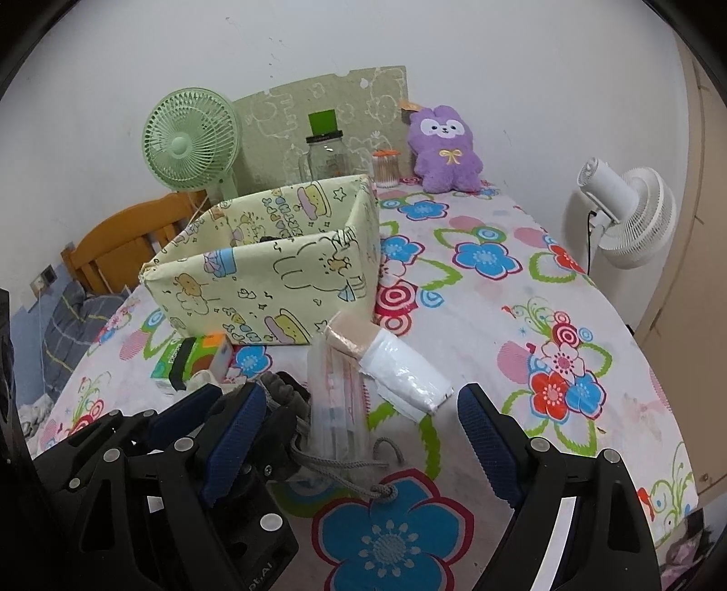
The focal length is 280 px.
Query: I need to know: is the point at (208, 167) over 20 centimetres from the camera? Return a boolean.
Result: true
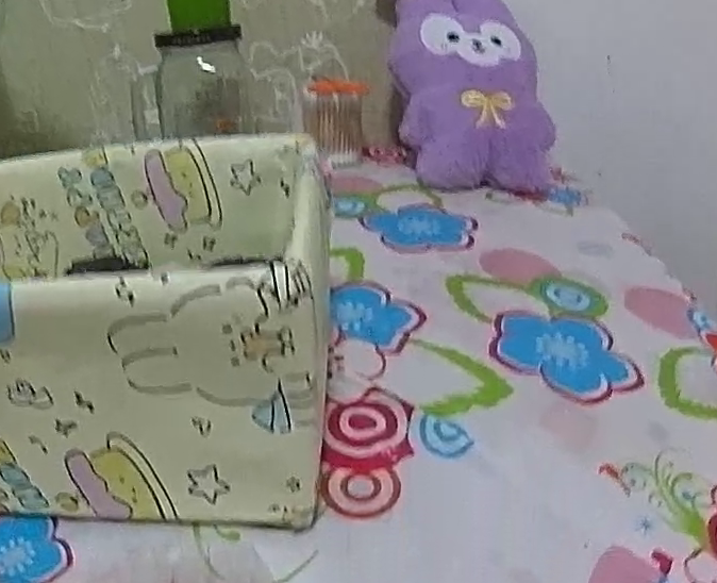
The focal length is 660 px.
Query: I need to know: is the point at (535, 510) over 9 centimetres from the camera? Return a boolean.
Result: true
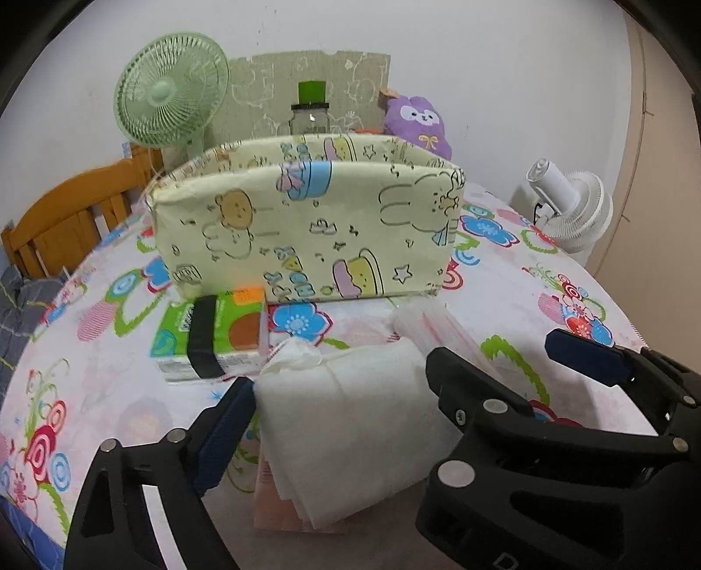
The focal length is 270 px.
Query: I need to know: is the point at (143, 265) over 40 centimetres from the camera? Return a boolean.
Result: false
